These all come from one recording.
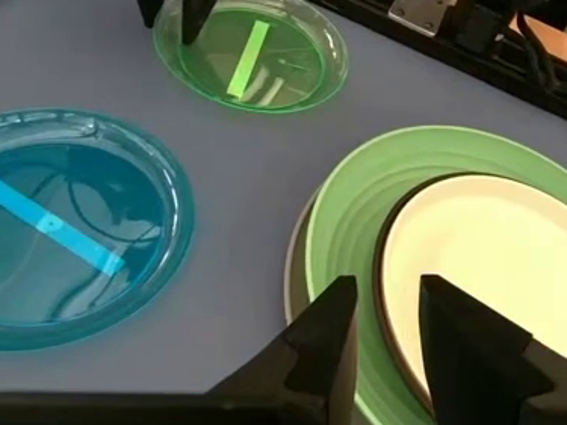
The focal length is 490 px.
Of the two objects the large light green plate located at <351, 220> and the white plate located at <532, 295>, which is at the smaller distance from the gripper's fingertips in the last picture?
the large light green plate

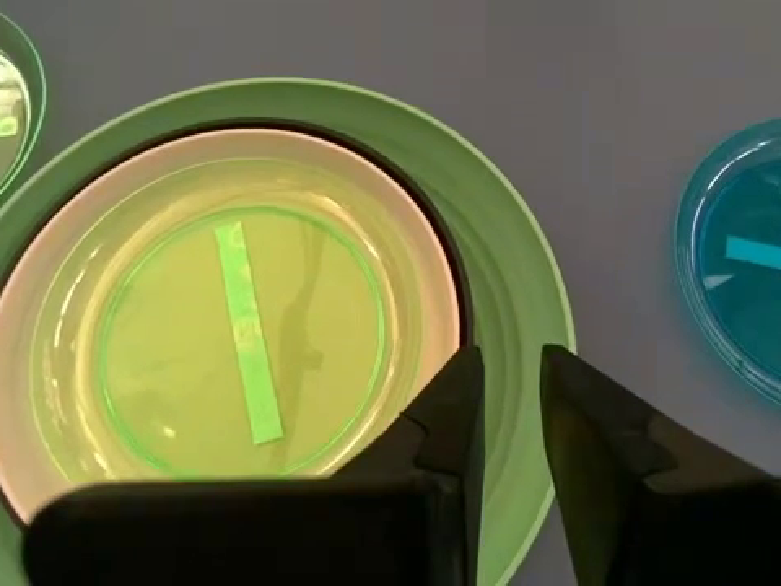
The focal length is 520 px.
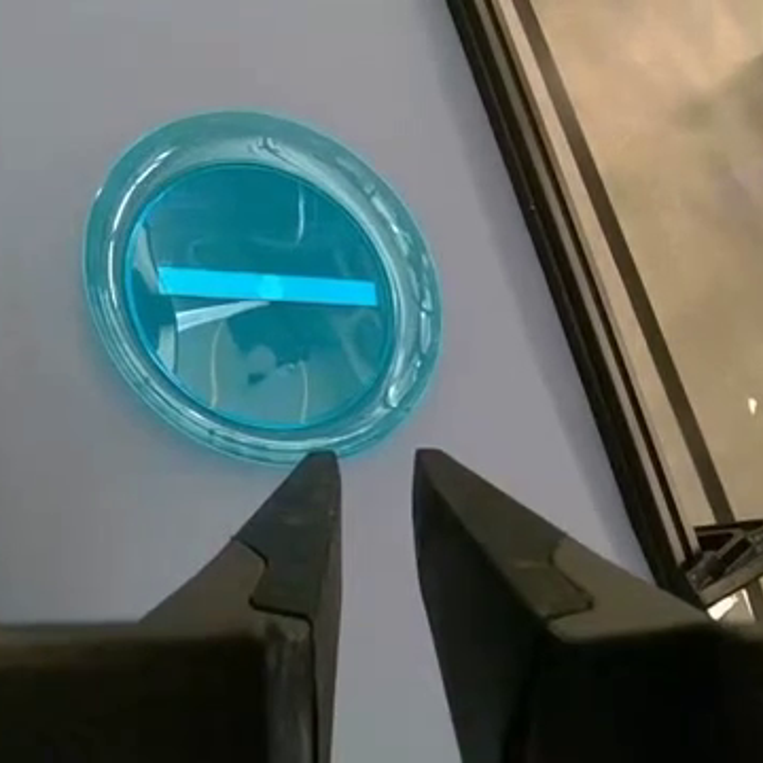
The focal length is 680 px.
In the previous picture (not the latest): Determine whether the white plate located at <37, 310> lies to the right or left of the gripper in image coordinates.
left

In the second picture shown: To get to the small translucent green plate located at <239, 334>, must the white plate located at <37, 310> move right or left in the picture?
right

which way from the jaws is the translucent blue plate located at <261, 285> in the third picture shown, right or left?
left

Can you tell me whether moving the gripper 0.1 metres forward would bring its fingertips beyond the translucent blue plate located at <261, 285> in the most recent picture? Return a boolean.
false

